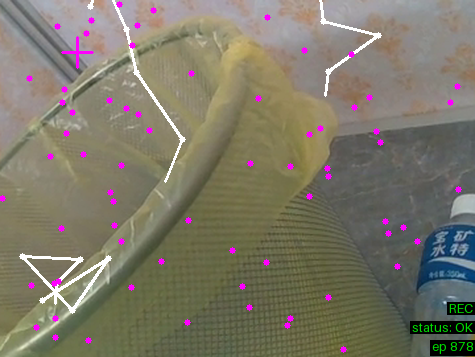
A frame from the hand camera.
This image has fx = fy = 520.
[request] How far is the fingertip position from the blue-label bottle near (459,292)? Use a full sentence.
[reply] The gap between the jaw tips and the blue-label bottle near (459,292) is about 31.3 centimeters.
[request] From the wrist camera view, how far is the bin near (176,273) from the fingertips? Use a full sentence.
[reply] The separation between the fingertips and the bin near (176,273) measures 11.4 centimeters.
